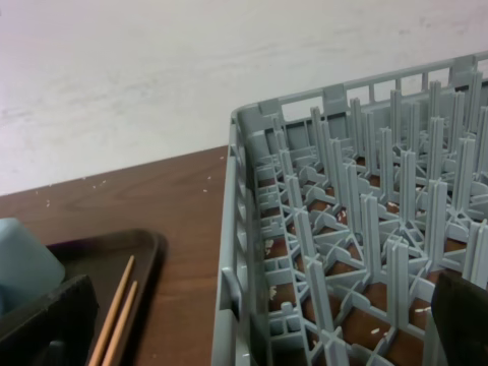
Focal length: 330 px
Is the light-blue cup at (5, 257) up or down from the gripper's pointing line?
Down

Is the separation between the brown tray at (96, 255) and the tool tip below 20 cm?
No

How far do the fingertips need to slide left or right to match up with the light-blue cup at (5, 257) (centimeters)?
Left 26.1 cm

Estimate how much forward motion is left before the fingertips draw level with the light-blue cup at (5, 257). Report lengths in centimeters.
About 19.1 cm

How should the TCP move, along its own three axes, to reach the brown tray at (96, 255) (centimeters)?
Left 21.1 cm, down 18.0 cm, forward 25.7 cm

